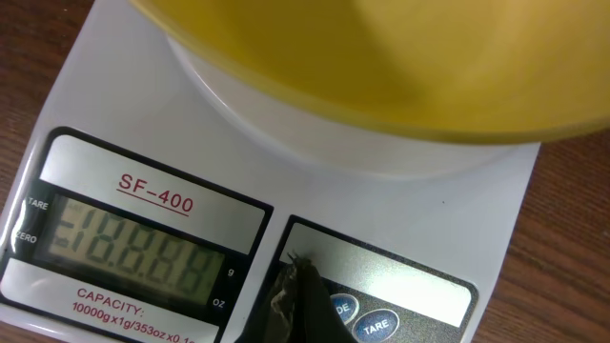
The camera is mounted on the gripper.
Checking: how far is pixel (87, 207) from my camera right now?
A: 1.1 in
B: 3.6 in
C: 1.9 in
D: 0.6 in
B
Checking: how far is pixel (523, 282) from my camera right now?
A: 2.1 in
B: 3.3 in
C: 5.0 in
C
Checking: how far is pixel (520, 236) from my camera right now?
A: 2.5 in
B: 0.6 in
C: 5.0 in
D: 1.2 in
C
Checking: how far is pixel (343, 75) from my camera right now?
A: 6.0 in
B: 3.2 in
B
